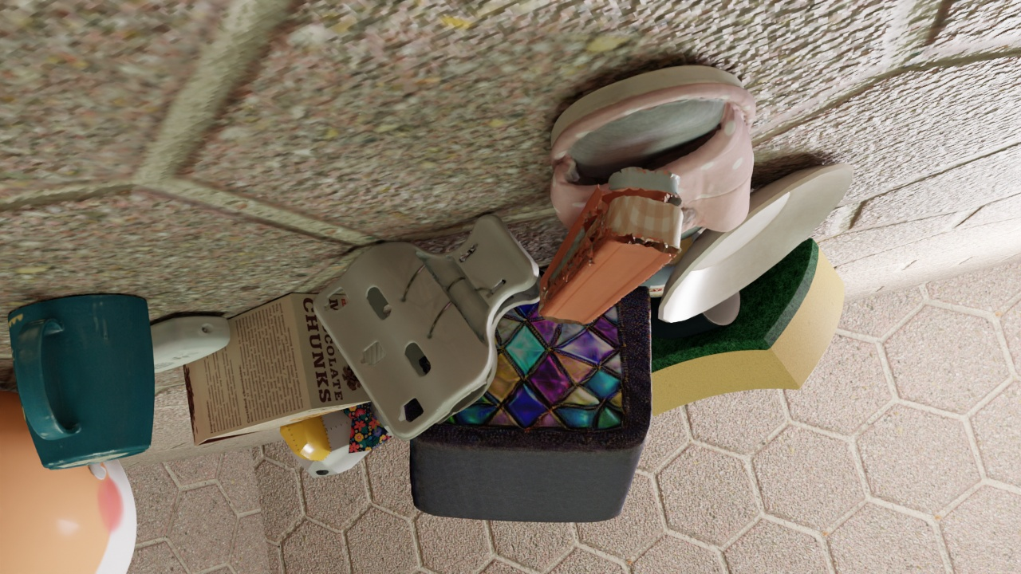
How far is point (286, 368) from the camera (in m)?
0.63
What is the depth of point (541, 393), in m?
0.54
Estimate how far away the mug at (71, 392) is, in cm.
47.8
